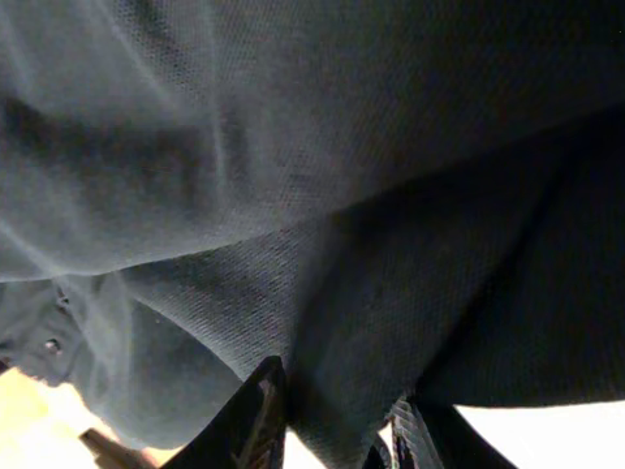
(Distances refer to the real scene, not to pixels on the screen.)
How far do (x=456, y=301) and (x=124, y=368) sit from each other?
0.426 feet

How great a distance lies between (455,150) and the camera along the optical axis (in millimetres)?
65

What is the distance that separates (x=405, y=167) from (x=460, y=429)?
4.2 cm

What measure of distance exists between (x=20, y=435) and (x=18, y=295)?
798 mm

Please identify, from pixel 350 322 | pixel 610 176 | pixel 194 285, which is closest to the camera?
pixel 610 176

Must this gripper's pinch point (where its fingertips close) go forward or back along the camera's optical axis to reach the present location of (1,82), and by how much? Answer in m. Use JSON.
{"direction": "forward", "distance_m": 0.028}

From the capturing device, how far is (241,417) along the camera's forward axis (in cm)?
6.9

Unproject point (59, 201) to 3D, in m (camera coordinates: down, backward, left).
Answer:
(-0.009, -0.116, 0.067)

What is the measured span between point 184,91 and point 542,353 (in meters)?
0.08

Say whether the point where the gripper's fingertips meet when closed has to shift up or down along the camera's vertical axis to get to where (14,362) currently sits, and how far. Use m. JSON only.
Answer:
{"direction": "down", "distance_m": 0.052}

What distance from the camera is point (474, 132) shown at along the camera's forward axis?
6.2cm

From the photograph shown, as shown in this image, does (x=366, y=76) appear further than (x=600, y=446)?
No

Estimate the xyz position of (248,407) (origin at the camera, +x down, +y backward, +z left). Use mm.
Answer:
(29, -72, 11)

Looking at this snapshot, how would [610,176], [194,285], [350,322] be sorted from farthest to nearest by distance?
[194,285], [350,322], [610,176]

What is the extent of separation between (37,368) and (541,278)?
326 millimetres

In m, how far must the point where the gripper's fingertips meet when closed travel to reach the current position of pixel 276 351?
0.02

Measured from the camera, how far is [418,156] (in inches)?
2.65

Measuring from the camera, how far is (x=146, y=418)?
0.500 feet

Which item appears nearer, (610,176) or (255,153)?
(610,176)

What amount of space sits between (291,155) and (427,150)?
0.03 metres

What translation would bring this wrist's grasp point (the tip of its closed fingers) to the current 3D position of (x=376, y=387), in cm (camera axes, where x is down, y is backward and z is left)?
(-0.6, 1.7, -0.7)

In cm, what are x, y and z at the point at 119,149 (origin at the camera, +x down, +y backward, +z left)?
(-2.1, -10.7, 4.8)

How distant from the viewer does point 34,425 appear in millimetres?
874

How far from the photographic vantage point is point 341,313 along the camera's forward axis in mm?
82

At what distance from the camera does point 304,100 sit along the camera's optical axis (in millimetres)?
71

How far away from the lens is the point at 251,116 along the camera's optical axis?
8.0cm
